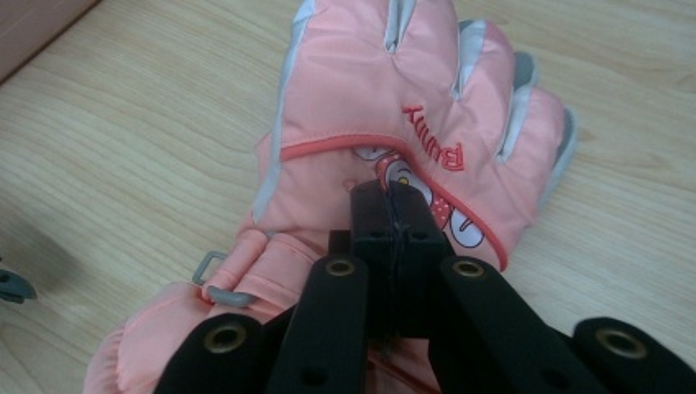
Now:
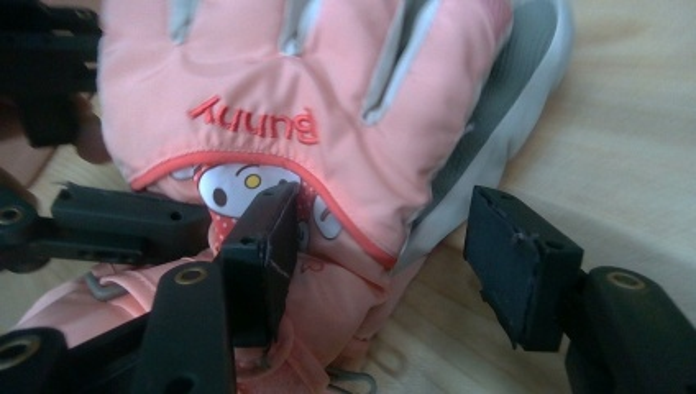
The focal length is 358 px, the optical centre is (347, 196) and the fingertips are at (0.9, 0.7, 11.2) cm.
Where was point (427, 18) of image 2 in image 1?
[525, 102]
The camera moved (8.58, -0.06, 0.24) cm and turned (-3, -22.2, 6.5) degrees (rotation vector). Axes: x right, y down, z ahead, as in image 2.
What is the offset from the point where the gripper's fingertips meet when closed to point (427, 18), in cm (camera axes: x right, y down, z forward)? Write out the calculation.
Same point in image 1: (525, 102)
Lens distortion: small
Without the rotation = (525, 102) rotated by (3, 22.2, -6.5) degrees = (740, 8)
Shift in x = 740 − 427 = 313 px
Pixels from centre = 740 − 347 = 393 px
Depth = (focal length × move right − pixels from centre × move ahead) ÷ shift = (358 × 8.58 − 393 × 0.24) ÷ 313 = (3071.64 − 94.32) ÷ 313 = 2977.32 ÷ 313 = 9.5 cm
Right of the camera = (x − centre x) × depth ÷ focal length = (427 − 347) × 9.5 ÷ 358 = 2.1 cm
Down from the camera = (y − centre y) × depth ÷ focal length = (18 − 196) × 9.5 ÷ 358 = -4.7 cm
Offset = (right, down, depth) − fingertips = (2.1, -4.7, 9.5) − (0.9, 0.7, 11.2) = (1.2, -5.4, -1.7) cm
Between the fingers? no
